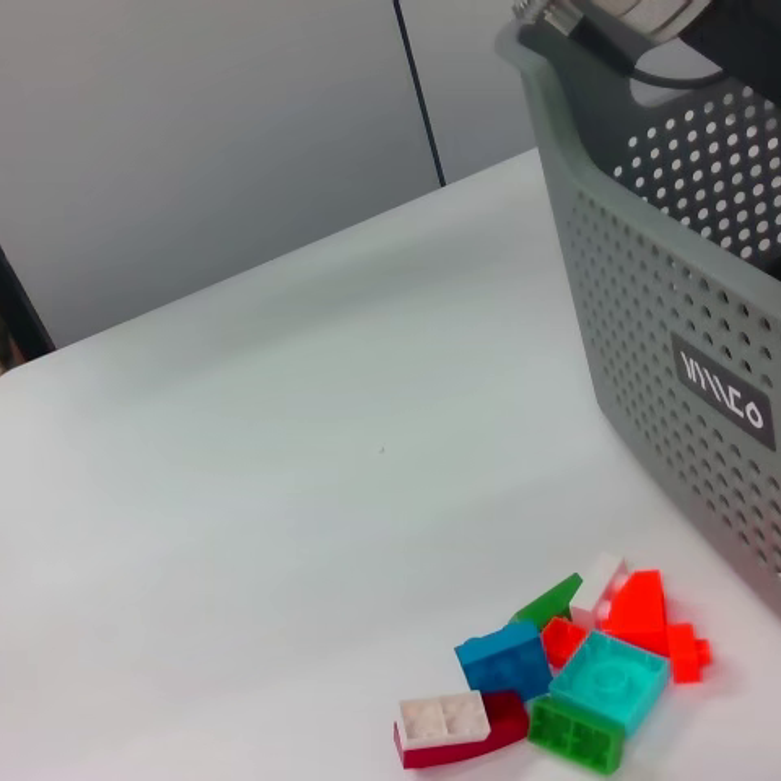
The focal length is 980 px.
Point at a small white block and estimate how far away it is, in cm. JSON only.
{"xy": [606, 576], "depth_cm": 40.1}
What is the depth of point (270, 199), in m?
0.878
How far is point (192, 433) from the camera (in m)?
0.615
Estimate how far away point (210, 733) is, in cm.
41.9
